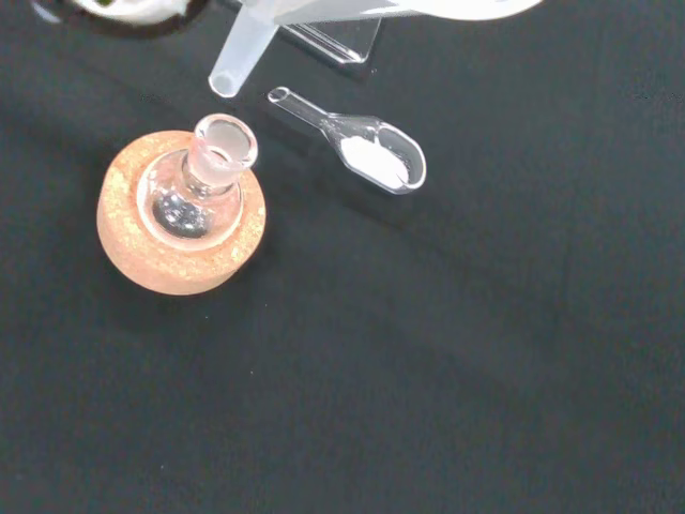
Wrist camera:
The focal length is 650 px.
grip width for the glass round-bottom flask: 45 mm
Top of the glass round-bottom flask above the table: 89 mm
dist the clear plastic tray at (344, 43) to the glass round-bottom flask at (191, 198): 190 mm
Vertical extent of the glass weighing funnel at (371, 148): 23 mm
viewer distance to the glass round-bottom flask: 300 mm
